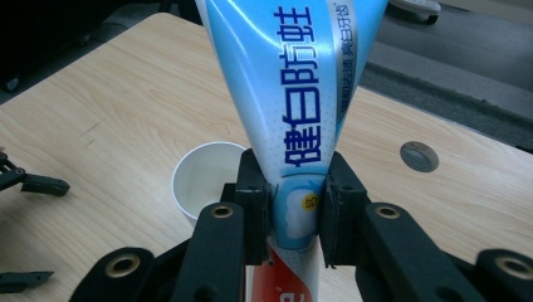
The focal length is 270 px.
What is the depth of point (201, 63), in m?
0.47
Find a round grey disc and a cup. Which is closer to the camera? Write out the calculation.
Round grey disc: at (419, 156), depth: about 38.1 cm
Cup: at (204, 180), depth: about 27.1 cm
Compare the depths: 27.1 < 38.1
Closer: cup
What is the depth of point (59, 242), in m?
0.29
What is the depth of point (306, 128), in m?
0.08
